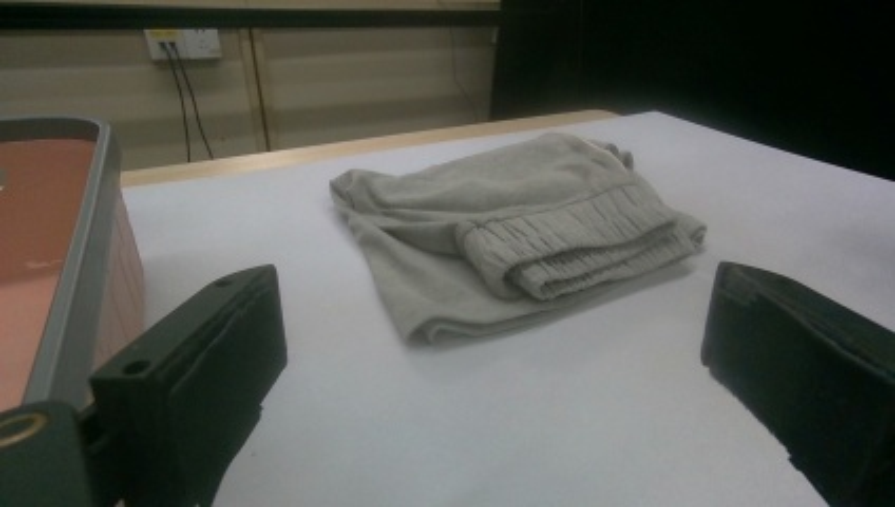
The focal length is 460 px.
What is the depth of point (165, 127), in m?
1.274
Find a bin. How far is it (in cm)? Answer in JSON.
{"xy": [91, 235], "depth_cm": 14.4}
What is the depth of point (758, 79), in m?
1.094
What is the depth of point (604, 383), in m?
0.221
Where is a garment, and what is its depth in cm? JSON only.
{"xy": [507, 224], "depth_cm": 27.9}
